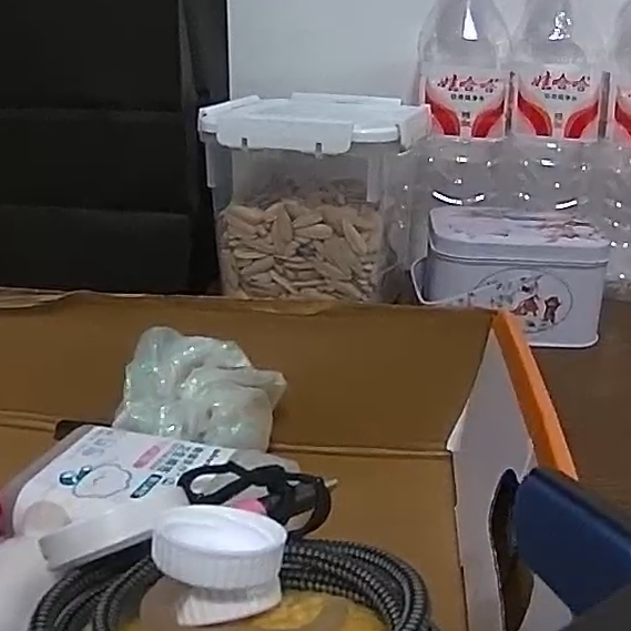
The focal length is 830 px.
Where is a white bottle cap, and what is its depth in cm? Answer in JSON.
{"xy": [226, 555], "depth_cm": 17.5}
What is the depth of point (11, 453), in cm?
35.3
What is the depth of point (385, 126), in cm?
43.9
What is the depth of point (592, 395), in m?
0.40
